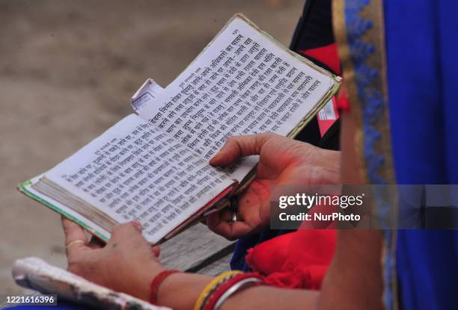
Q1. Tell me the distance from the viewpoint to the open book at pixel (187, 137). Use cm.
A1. Its depth is about 99.2 cm.

